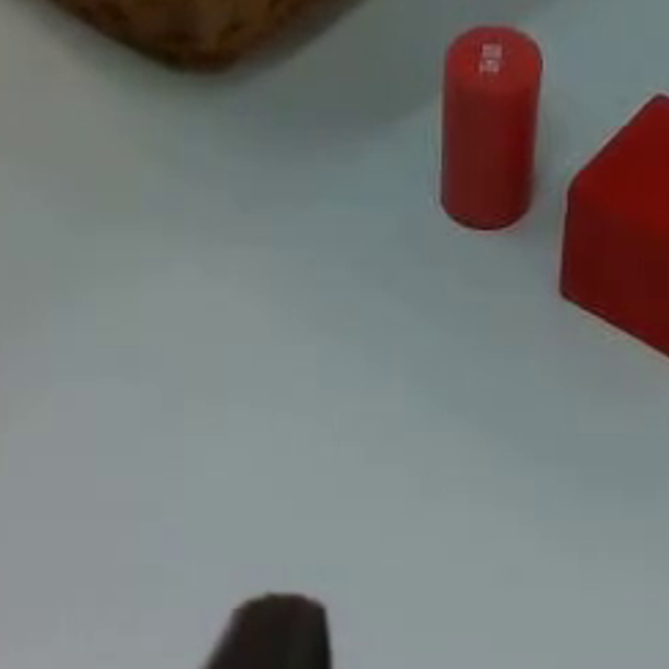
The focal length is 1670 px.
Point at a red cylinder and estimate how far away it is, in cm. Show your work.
Pixel: (486, 124)
Opposite edges: (441, 125), (534, 131)
Apparent span = sqrt((534 - 441)^2 + (131 - 125)^2) = 93 px
Real span ≈ 2.8 cm
Depth = focal length * real span / apparent span = 1670 * 2.8 / 93 = 50.3 cm
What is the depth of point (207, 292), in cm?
50.6
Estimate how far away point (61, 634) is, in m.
0.431
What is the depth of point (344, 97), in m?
0.562
